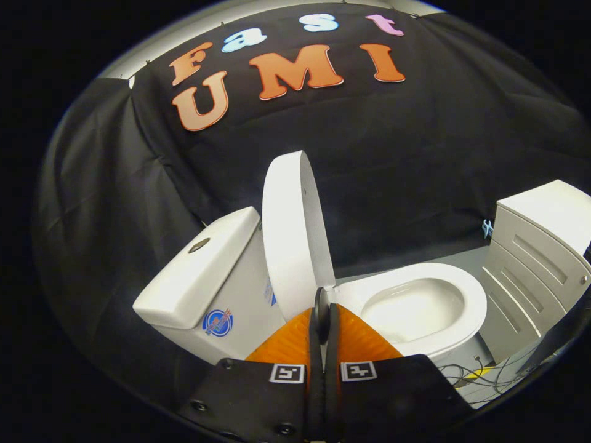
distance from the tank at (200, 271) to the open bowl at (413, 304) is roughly 52.5 centimeters
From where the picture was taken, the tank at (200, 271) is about 25.1 centimeters away.
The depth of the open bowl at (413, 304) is 44.1 centimeters.
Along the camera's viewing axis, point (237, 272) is 32.1 centimeters out.
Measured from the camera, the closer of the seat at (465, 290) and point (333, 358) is point (333, 358).
